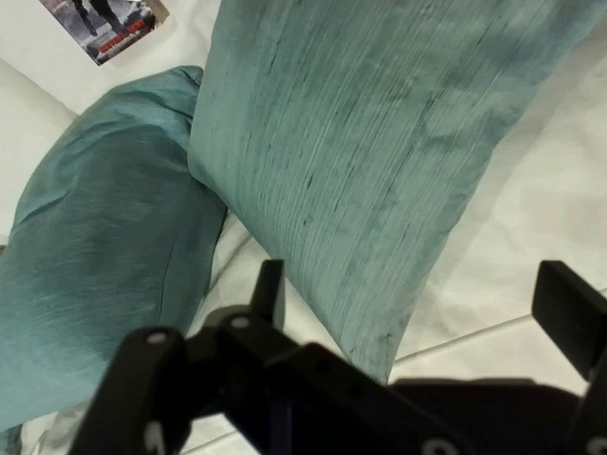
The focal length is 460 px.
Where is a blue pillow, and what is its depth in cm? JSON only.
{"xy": [102, 273], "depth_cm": 47.8}
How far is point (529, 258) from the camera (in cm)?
38.5
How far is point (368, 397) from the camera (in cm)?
8.2
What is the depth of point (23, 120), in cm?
67.2
